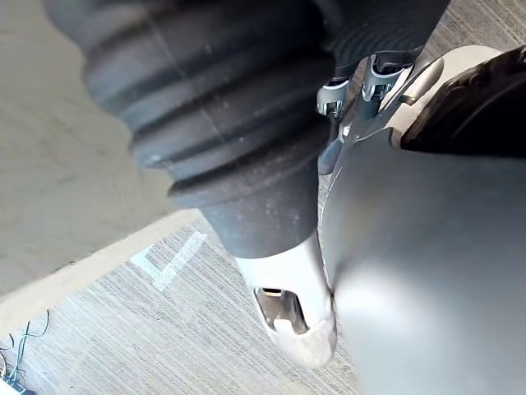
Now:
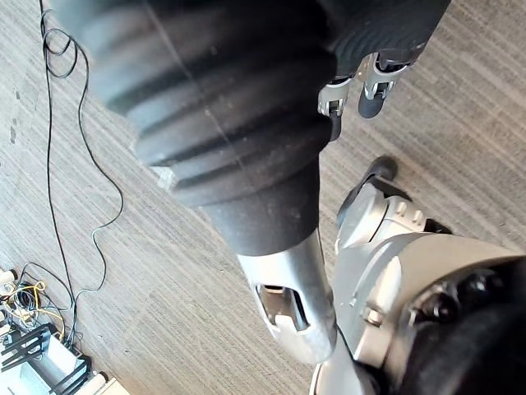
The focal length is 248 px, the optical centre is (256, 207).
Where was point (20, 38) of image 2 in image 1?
out of view
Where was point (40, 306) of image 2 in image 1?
out of view
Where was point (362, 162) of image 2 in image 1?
hidden
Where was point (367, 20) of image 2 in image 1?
on the gripper
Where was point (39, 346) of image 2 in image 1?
out of view
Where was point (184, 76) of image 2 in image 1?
on the gripper
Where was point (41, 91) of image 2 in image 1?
out of view
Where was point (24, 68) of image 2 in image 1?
out of view
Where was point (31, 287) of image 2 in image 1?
out of view
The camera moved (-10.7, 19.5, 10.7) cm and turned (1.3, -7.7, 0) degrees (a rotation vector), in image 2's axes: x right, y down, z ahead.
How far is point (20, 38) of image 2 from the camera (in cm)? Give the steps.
In image 1: out of view, so can't triangulate
Estimated depth ≈ 79.4 cm
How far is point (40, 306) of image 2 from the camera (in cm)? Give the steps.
In image 1: out of view, so can't triangulate
Estimated depth ≈ 105.0 cm
